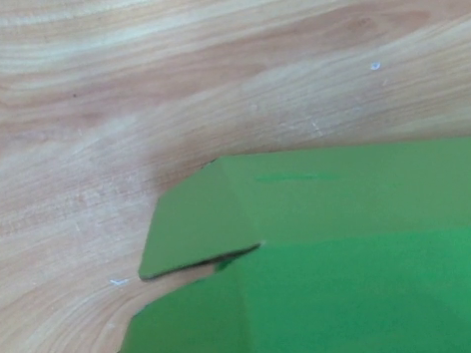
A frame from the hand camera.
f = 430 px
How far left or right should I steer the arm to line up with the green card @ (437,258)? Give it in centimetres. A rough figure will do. 3 right
